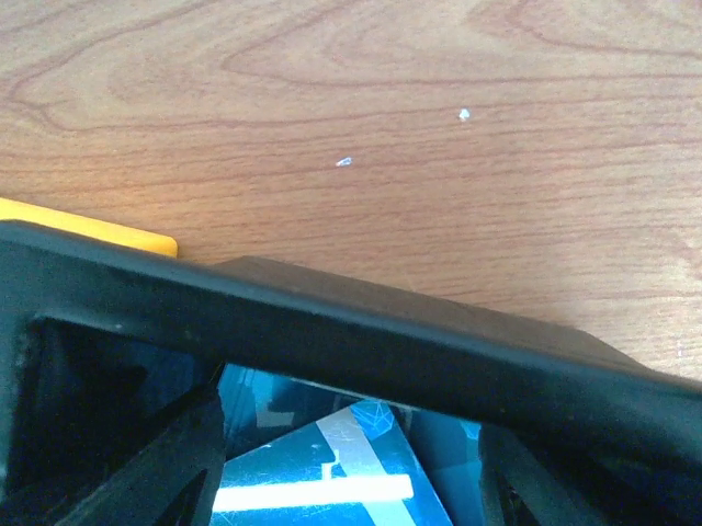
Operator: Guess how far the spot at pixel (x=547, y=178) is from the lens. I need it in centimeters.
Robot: Around 11.8 centimeters.
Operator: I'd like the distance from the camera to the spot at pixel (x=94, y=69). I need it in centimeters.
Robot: Around 12.5 centimeters.
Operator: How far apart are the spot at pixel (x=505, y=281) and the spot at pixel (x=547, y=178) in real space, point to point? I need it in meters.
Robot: Around 0.031 meters.
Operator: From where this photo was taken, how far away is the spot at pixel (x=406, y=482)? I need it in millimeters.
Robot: Around 101 millimeters.
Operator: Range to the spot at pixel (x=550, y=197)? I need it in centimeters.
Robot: Around 11.8 centimeters.
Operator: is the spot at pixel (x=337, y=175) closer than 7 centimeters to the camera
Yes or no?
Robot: No.
